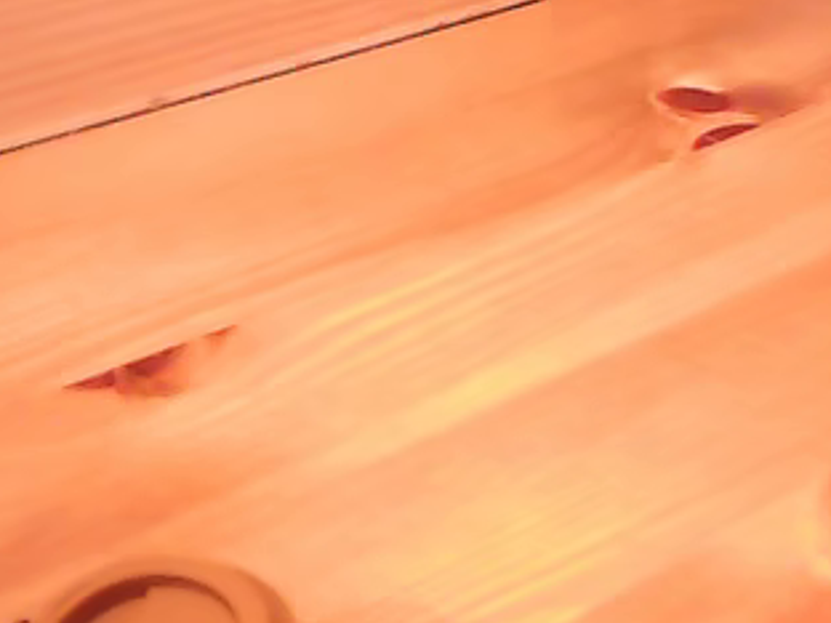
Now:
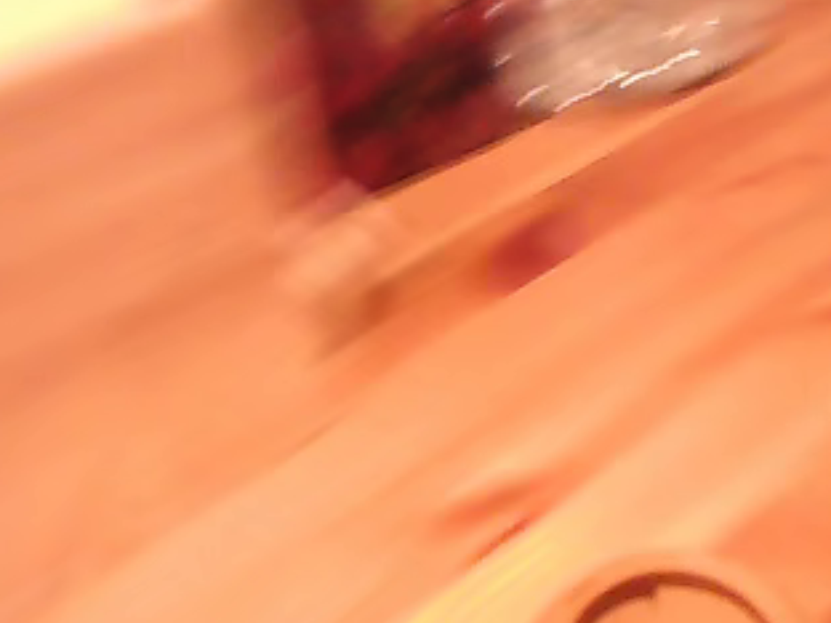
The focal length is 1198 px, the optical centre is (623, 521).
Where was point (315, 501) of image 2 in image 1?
[505, 64]
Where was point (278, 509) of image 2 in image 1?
[460, 64]
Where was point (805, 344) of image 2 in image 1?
out of view
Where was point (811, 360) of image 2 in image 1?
out of view
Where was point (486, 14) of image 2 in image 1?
out of view
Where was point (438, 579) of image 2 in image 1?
[642, 157]
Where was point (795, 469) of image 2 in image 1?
out of view
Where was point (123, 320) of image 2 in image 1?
out of view
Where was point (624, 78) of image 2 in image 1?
out of view
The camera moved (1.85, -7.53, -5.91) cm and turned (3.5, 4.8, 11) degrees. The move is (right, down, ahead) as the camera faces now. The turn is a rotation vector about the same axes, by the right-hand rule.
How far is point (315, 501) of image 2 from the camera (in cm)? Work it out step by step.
Same point in image 1: (505, 64)
Lens distortion: small
Without the rotation = (505, 64) rotated by (-3.5, -4.8, -11) degrees = (329, 180)
Shift in y = 180 - 501 = -321 px
Pixels from centre = 180 - 521 = -341 px
Depth = (focal length · move down - pixels from centre · move ahead) / shift = (1198 · (-7.53) - (-341) · (-5.91)) / (-321) = (-9020.94 - 2015.31) / (-321) = -11036.25 / (-321) = 34.4 cm
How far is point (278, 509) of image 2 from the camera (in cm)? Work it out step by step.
Same point in image 1: (460, 64)
Lens distortion: small
Without the rotation = (460, 64) rotated by (-3.5, -4.8, -11) degrees = (284, 187)
Shift in y = 187 - 509 = -322 px
Pixels from centre = 187 - 521 = -334 px
Depth = (focal length · move down - pixels from centre · move ahead) / shift = (1198 · (-7.53) - (-334) · (-5.91)) / (-322) = (-9020.94 - 1973.94) / (-322) = -10994.88 / (-322) = 34.1 cm
